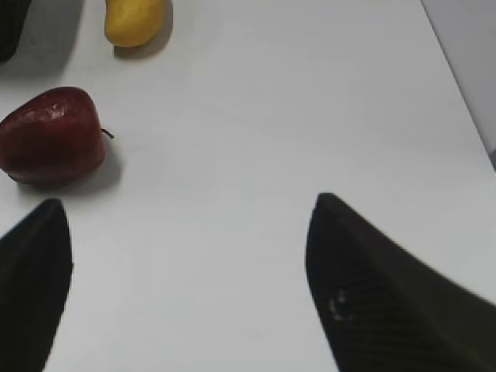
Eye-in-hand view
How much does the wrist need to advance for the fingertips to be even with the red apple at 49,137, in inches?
8.3

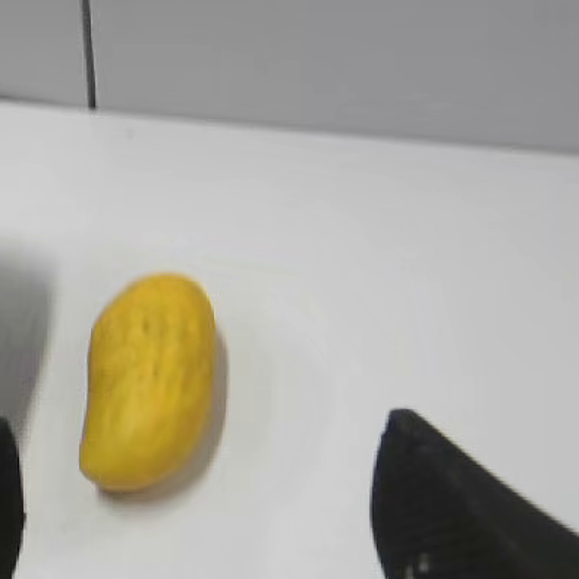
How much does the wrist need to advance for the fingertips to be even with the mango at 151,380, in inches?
7.0

